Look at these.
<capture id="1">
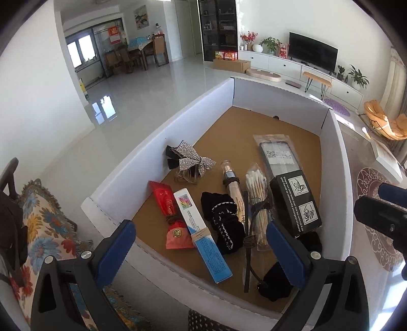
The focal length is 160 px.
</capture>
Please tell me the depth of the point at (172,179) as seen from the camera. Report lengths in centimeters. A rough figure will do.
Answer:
32
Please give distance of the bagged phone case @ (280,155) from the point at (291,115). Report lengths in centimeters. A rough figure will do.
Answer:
16
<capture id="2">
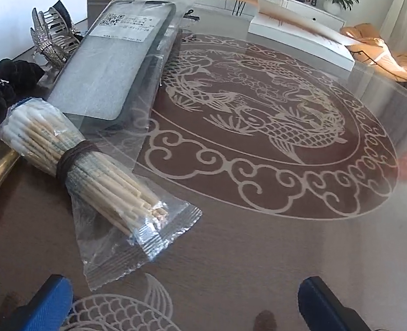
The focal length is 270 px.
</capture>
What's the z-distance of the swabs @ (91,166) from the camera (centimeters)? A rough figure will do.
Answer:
13
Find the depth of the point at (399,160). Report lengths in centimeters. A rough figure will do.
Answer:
25
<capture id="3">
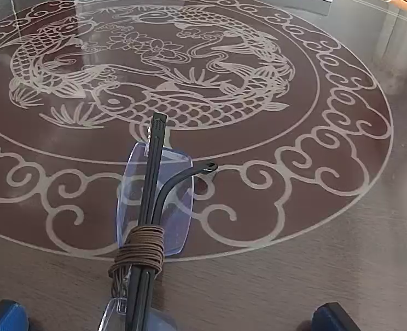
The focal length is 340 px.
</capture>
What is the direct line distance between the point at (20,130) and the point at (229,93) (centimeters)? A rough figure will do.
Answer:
12
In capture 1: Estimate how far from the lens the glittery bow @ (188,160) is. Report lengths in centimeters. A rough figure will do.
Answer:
29
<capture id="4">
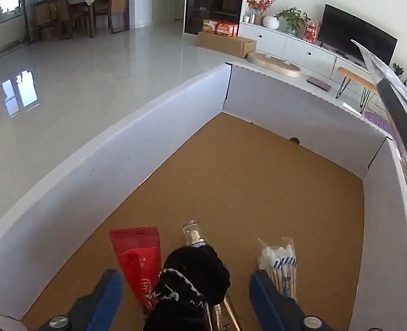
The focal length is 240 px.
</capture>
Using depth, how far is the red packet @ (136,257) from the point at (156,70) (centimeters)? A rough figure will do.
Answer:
226
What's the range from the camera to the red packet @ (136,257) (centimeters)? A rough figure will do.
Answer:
14
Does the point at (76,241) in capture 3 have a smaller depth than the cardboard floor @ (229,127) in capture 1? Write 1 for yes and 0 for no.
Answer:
1
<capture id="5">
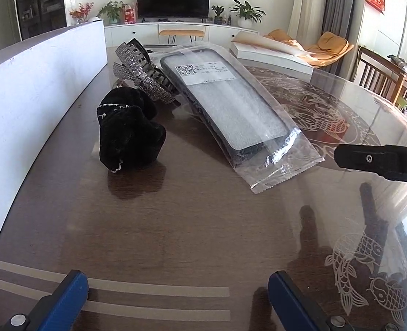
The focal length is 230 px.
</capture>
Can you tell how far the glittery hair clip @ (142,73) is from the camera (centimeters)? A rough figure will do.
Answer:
23
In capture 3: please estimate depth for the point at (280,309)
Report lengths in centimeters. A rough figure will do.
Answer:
11
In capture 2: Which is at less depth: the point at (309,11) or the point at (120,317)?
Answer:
point at (120,317)
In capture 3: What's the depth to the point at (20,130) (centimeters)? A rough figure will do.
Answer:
17
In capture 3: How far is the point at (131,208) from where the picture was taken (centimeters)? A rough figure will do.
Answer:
14
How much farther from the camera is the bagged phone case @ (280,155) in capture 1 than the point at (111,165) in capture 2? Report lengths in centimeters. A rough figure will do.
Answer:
19
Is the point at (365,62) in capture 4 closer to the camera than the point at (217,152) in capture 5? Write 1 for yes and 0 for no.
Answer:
0
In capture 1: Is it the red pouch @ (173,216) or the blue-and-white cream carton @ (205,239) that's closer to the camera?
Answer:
blue-and-white cream carton
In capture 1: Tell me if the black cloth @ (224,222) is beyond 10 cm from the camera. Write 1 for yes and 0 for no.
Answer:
1
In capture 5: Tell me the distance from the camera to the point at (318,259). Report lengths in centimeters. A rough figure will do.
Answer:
13
